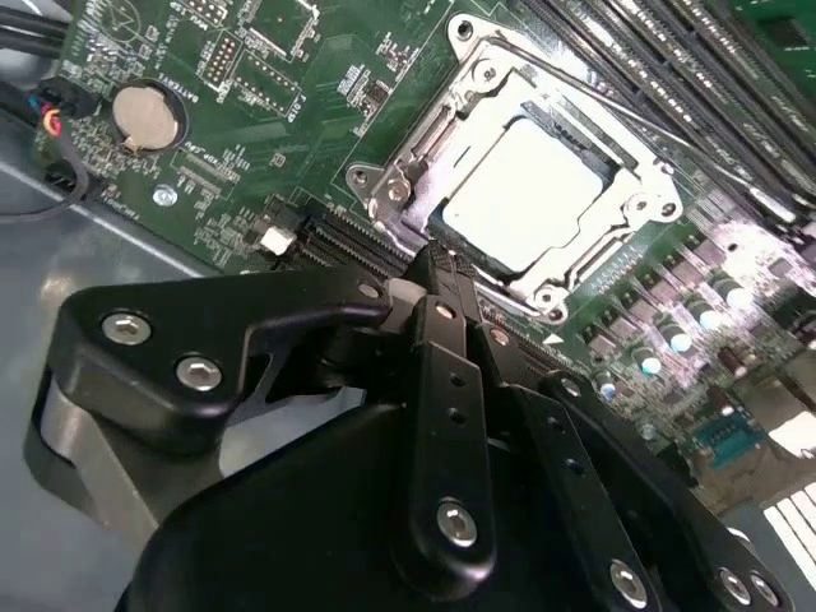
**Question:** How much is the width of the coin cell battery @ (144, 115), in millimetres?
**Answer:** About 22 mm, judging by the image.

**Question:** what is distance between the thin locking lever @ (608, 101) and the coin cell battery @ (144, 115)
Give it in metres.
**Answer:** My estimate is 0.15 m.

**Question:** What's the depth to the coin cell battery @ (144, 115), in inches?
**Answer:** The coin cell battery @ (144, 115) sits about 6 in away.

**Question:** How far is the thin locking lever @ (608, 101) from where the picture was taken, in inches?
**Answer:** It's 6 in away.

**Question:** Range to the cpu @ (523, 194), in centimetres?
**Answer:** 17 cm.

